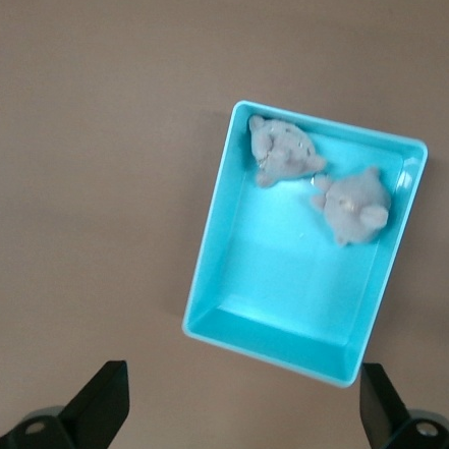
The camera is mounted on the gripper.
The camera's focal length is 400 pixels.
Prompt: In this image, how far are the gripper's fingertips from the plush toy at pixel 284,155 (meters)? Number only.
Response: 0.387

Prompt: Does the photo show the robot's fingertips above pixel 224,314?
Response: no

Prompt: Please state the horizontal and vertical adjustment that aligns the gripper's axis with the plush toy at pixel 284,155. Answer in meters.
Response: 0.030 right; 0.136 up

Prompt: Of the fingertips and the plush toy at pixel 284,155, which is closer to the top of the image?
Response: the plush toy at pixel 284,155

